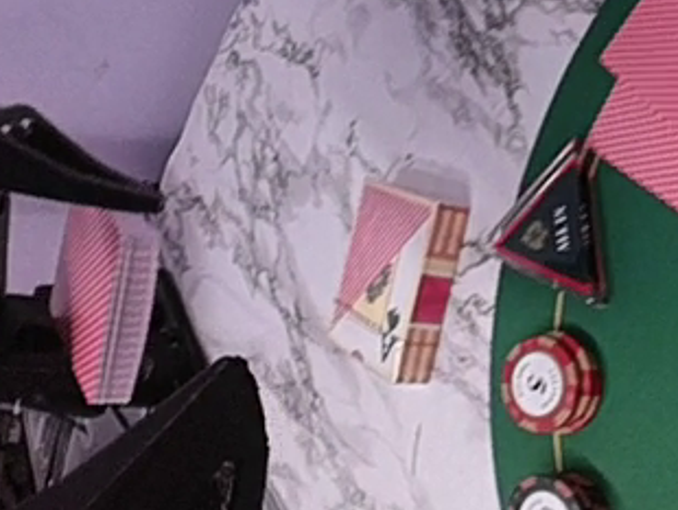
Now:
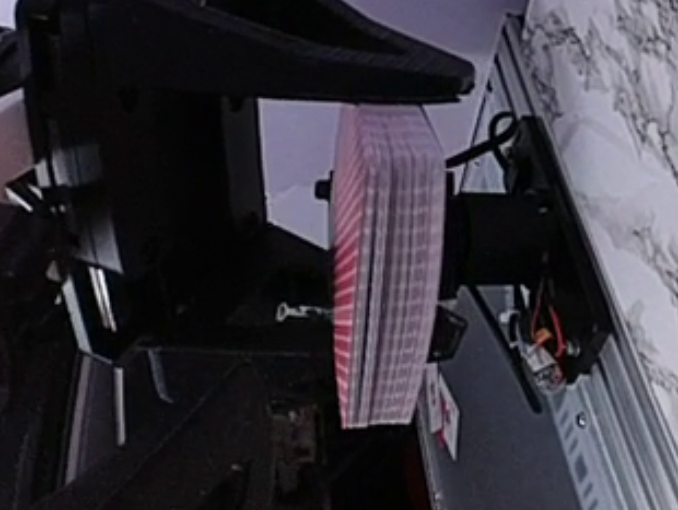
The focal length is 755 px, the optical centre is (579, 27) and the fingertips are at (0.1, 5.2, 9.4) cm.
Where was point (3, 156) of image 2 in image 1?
out of view
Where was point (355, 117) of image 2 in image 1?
[102, 218]
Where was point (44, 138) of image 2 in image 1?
out of view
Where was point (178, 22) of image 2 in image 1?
[4, 148]
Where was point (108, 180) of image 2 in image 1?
out of view
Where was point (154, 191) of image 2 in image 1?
out of view
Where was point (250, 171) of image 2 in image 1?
out of view
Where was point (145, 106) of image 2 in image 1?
out of view
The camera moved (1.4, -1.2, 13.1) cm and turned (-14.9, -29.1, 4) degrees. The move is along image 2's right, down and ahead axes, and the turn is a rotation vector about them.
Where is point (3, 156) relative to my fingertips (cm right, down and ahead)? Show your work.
Same point in image 1: out of view, so can't triangulate
Depth by eye ~ 13.5 cm
Right of the camera ~ -13.1 cm
Down from the camera ~ 2.9 cm
From the fingertips = (right, down, depth) - fingertips = (-13.1, 2.9, 13.5) - (0.1, 5.2, 9.4) = (-13.2, -2.3, 4.1) cm
Would the fingertips close on that exact spot? no
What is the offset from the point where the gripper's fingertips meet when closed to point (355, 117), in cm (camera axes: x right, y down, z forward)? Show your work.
Same point in image 1: (102, 218)
Lens distortion: too large to triangulate
Depth by eye ~ 14.4 cm
Right of the camera ~ -4.4 cm
Down from the camera ~ 1.8 cm
From the fingertips = (right, down, depth) - fingertips = (-4.4, 1.8, 14.4) - (0.1, 5.2, 9.4) = (-4.5, -3.4, 5.0) cm
Would the fingertips close on that exact spot? no
